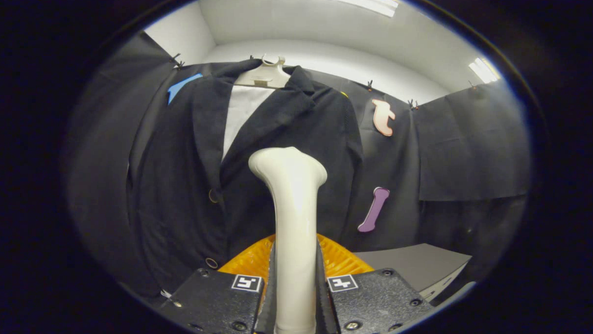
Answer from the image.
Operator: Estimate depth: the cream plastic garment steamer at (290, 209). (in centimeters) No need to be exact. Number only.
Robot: 12
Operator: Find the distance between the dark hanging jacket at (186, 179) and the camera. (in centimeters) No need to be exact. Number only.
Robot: 19
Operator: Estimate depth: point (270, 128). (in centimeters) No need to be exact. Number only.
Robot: 22
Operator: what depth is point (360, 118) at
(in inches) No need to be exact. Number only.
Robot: 32
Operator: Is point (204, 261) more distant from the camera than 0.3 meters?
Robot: No
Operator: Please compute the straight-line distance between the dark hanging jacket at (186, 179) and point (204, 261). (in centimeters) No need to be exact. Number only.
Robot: 14
